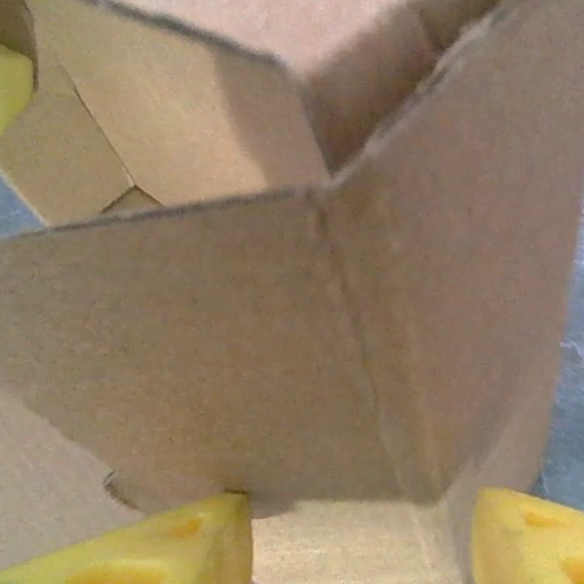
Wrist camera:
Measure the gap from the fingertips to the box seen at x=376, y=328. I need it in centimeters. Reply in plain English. Measured from the fingertips, the box seen at x=376, y=328 is 4.4 centimeters away.
